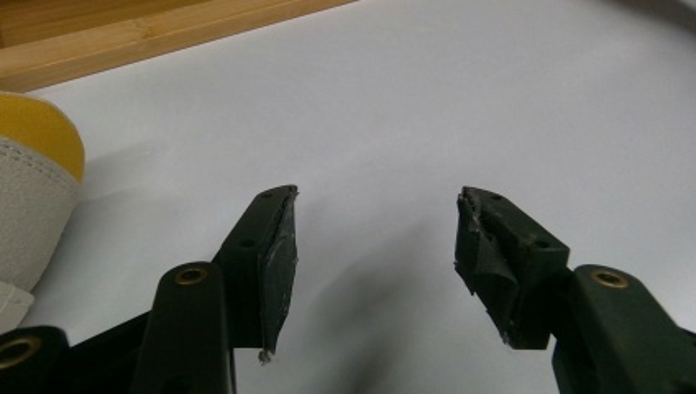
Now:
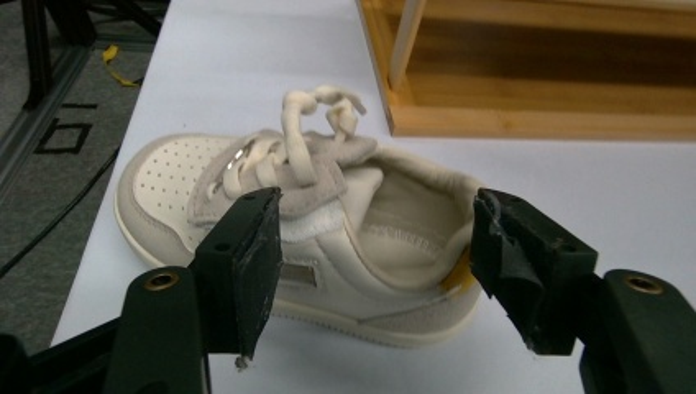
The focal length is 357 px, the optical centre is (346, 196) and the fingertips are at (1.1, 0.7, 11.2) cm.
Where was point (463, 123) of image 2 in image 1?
[79, 51]
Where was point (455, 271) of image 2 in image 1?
out of view
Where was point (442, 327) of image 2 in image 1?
out of view
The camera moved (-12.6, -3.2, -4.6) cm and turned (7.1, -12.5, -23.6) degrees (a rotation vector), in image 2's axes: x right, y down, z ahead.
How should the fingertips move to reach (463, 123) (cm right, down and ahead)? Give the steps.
Match in image 1: (79, 51)
Lens distortion: small
Without the rotation = (79, 51) rotated by (-7.1, 12.5, 23.6) degrees = (250, 46)
Disparity in x = 250 − 463 = -213 px
Pixels from centre = 250 − 346 = -96 px
Depth = (focal length × move right − pixels from centre × move ahead) / disparity = (357 × (-12.6) − (-96) × (-4.6)) / (-213) = (-4498.2 − 441.6) / (-213) = -4939.8 / (-213) = 23.2 cm
Right of the camera = (x − centre x) × depth / focal length = (463 − 346) × 23.2 / 357 = 7.6 cm
Down from the camera = (y − centre y) × depth / focal length = (123 − 196) × 23.2 / 357 = -4.7 cm
Offset = (right, down, depth) − fingertips = (7.6, -4.7, 23.2) − (1.1, 0.7, 11.2) = (6.5, -5.4, 12.0) cm
If I closed now, would that point be between the fingertips? no
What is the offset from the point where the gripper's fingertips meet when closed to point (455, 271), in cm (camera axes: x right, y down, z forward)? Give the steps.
Match in image 1: out of view, so can't triangulate
Depth by eye ≈ 11.2 cm
Right of the camera = (x − centre x) × depth / focal length = (455 − 346) × 11.2 / 357 = 3.4 cm
Down from the camera = (y − centre y) × depth / focal length = (271 − 196) × 11.2 / 357 = 2.4 cm
Offset = (right, down, depth) − fingertips = (3.4, 2.4, 11.2) − (1.1, 0.7, 11.2) = (2.3, 1.7, 0.0) cm
If I closed now, would that point be between the fingertips? maybe
